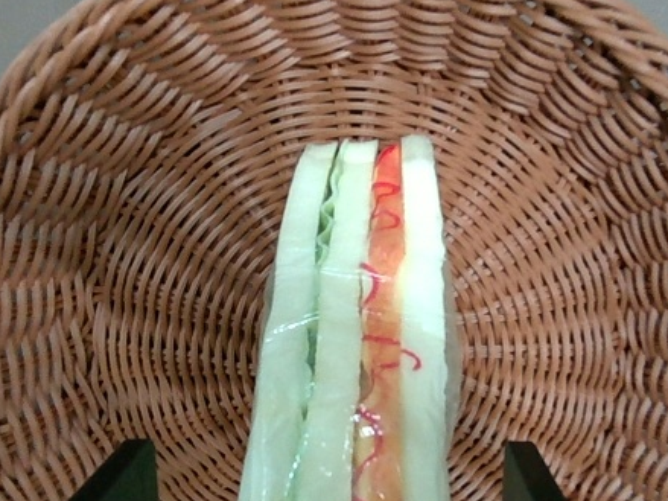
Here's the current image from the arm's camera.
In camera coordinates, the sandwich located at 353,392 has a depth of 151mm.
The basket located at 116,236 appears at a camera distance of 241mm.
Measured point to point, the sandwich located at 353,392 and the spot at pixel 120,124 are 135mm apart.
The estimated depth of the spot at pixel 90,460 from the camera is 240mm.
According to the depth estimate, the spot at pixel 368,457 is 142mm from the camera.
